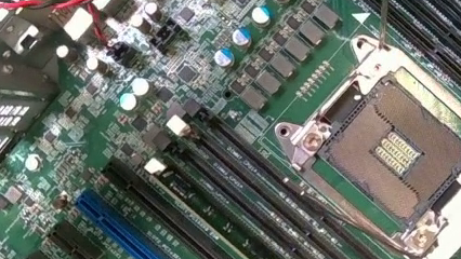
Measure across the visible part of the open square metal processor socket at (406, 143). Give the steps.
Actual span ≈ 7.9 cm
Edge pixels: (342, 215), (451, 95)
Apparent span = √((451 - 342)² + (215 - 95)²) = 162 px
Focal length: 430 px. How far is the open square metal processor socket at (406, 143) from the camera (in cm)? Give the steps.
Distance = focal length · actual span / apparent span = 430 · 7.9 / 162 = 21.0 cm
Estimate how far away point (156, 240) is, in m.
0.211
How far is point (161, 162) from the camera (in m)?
0.192
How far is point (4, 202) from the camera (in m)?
0.210
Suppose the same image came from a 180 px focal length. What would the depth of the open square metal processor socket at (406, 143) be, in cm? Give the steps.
Distance = focal length · actual span / apparent span = 180 · 7.9 / 162 = 8.8 cm
